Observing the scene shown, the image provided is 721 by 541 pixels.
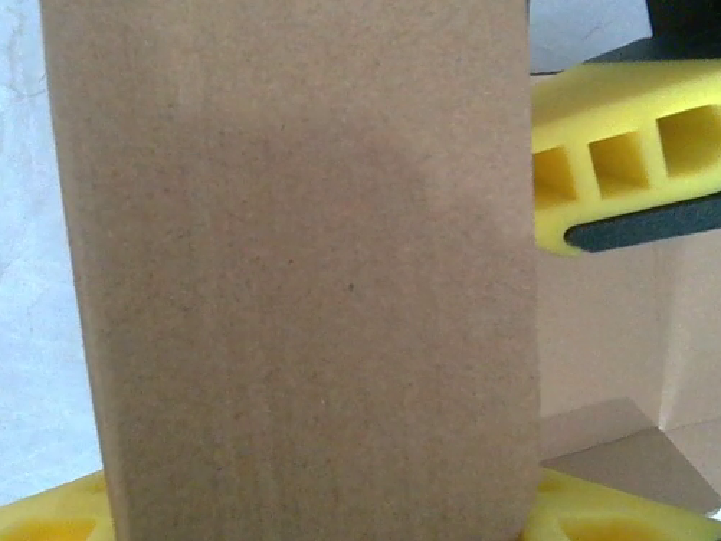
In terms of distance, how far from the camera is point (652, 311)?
0.27m

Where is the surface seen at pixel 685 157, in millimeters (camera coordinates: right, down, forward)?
(53, -18, 95)

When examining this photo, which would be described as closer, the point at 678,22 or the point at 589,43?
the point at 678,22

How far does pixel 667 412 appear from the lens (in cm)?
27.8

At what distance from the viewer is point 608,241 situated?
103 mm

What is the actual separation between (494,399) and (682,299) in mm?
243

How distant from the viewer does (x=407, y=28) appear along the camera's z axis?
57 millimetres

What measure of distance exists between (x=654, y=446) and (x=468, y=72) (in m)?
0.27

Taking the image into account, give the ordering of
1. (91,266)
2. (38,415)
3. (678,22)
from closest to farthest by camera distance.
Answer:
(91,266)
(678,22)
(38,415)

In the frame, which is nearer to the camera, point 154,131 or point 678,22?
point 154,131

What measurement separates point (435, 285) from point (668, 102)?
5.5 cm

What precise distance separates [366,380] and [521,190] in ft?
0.09

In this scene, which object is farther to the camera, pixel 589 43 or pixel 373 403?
pixel 589 43

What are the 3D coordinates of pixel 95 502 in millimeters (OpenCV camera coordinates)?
(-35, 30, 71)

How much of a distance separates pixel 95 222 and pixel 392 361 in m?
0.03

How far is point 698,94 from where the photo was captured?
0.09m

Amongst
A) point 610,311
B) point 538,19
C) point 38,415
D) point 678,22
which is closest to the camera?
point 678,22

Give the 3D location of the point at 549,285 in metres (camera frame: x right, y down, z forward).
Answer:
(0.082, 0.007, 0.252)

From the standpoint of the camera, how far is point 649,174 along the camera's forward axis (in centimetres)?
9.4

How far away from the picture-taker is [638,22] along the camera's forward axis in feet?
0.83

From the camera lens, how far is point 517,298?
0.06 metres

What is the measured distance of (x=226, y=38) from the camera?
0.05 m

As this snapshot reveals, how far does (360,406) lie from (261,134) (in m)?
0.03
